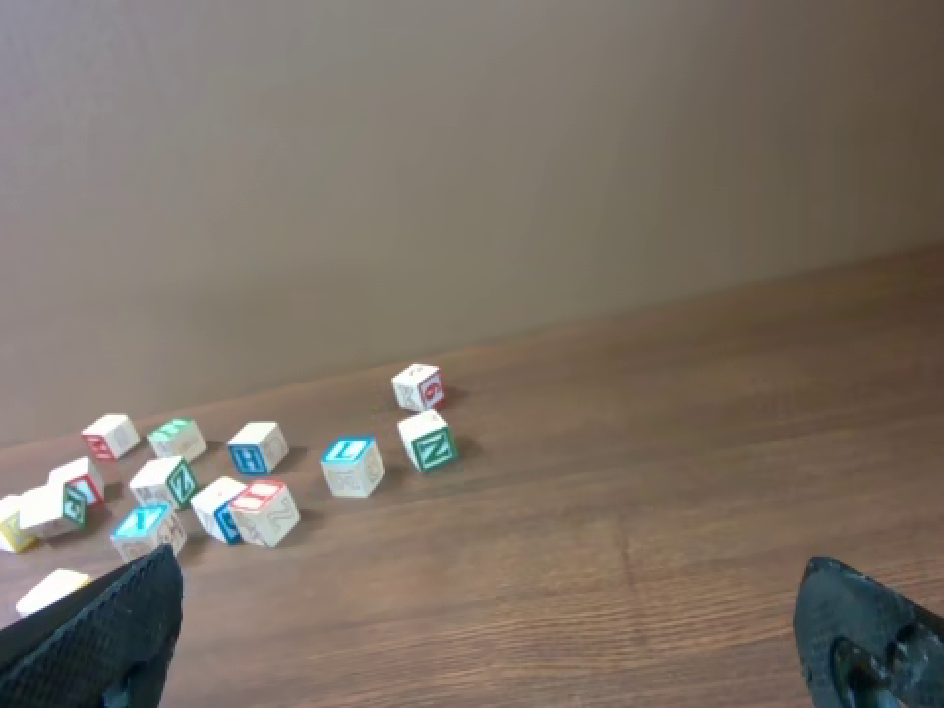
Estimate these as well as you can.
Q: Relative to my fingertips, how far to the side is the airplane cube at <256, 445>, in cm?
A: It comes to 18.1 cm left.
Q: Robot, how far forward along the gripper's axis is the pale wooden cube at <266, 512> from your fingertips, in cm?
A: Approximately 25.8 cm.
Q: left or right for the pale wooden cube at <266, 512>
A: Going by the photo, left.
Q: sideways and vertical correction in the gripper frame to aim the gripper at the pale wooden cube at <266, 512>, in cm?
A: Go 14.6 cm left and 19.4 cm down.
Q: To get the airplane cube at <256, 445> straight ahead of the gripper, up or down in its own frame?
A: Move down.
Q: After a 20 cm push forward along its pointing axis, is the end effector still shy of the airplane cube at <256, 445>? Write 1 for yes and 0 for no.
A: 1
